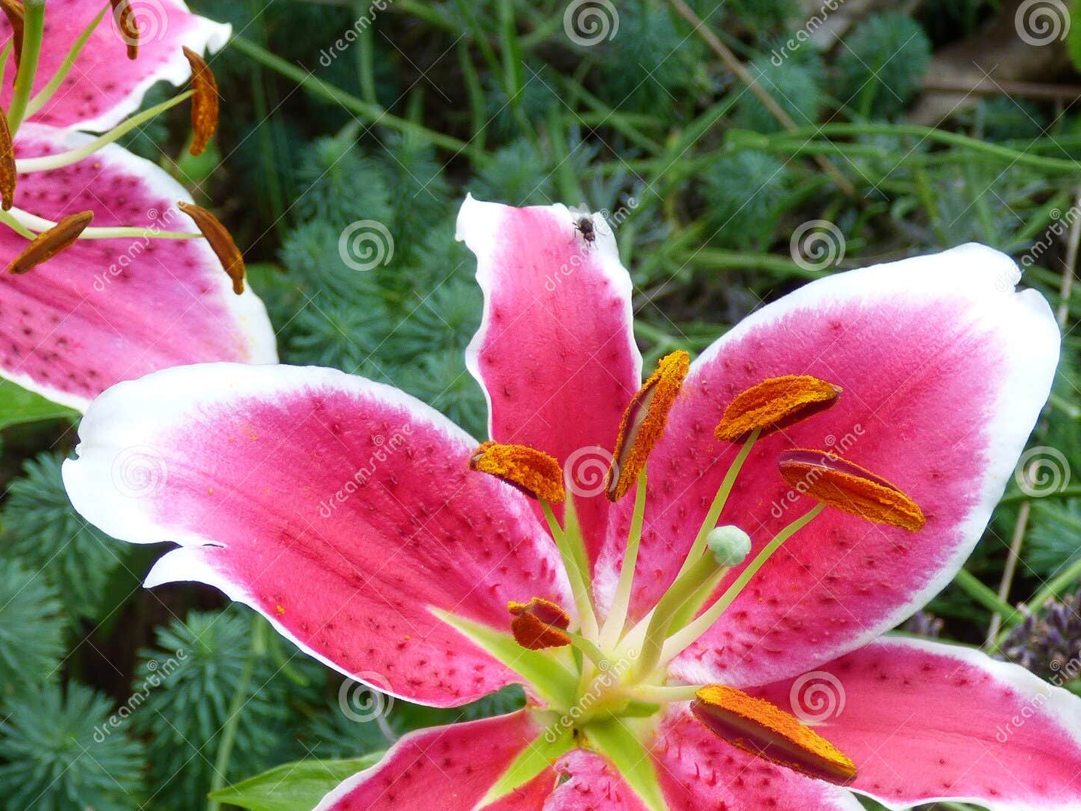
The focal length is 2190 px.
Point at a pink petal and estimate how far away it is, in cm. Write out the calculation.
Position in the image: (321, 514)
Endpoints: (89, 414), (565, 602)
Size in pixels = √((565 − 89)² + (602 − 414)²) = 512 px
True size ≈ 6.9 cm
Distance = focal length × true size ÷ size in pixels = 2190 × 6.9 ÷ 512 = 29.5 cm
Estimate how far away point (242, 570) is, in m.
0.281
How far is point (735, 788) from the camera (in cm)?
30.3
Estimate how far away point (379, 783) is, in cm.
28.7
